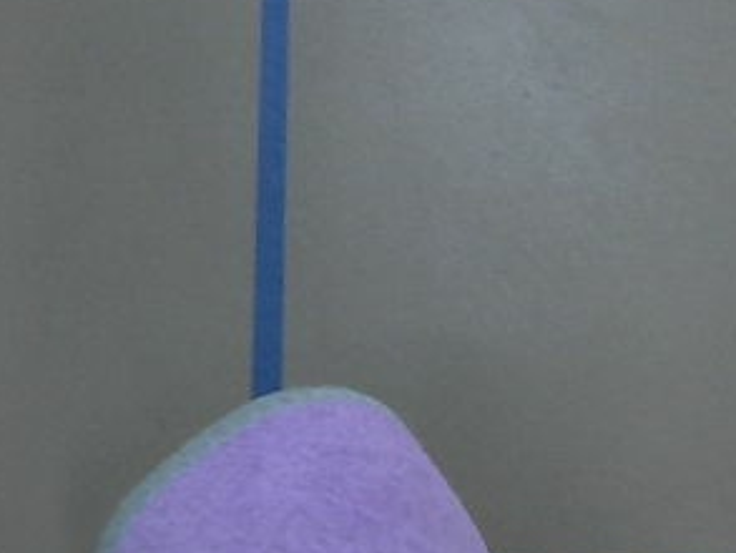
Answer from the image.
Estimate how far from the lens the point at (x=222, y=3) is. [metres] It's roughly 0.421 metres from the lens.
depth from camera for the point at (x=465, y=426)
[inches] That's 14.6 inches.
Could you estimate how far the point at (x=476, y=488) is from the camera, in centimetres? Approximately 36.6 centimetres.
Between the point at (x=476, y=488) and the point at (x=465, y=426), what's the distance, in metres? Looks like 0.020 metres.
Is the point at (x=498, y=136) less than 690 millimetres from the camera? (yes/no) Yes
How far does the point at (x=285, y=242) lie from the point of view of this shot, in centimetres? Roughly 39.3 centimetres.
